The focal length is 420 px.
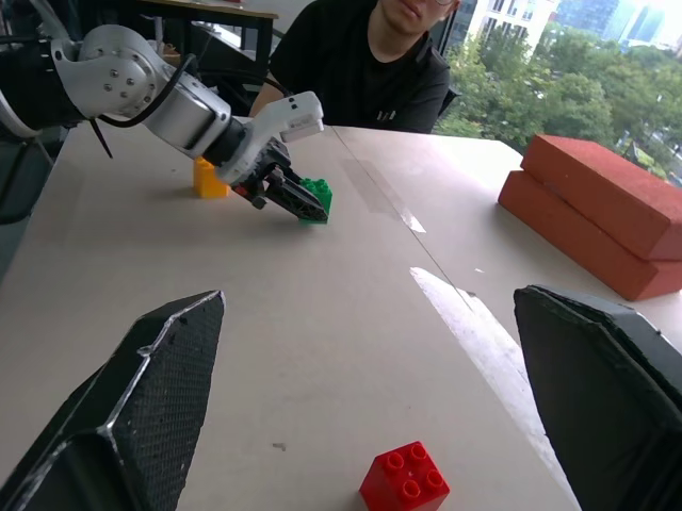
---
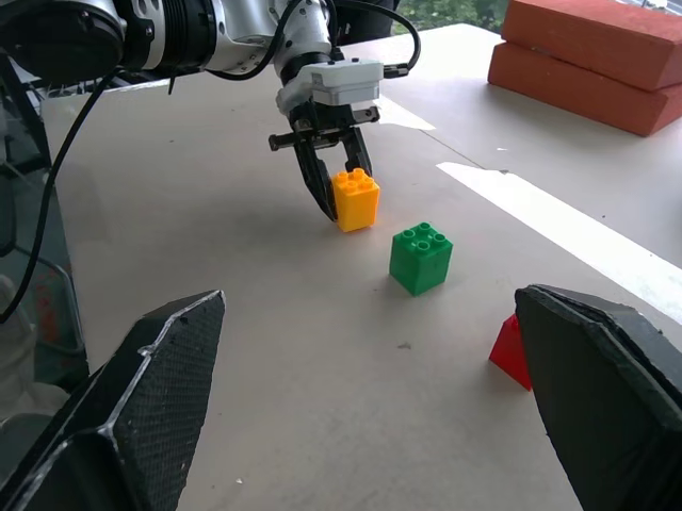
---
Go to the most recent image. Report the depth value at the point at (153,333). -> about 7.1 cm
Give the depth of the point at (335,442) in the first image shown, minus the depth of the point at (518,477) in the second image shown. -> 4.8 cm
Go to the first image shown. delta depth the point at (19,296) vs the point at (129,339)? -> about 22.4 cm
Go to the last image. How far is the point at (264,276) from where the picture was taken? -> about 31.2 cm
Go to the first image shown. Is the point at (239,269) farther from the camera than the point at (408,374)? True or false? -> true
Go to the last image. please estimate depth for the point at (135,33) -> about 28.3 cm
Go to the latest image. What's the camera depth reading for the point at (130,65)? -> about 29.9 cm
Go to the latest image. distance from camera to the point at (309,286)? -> about 30.3 cm
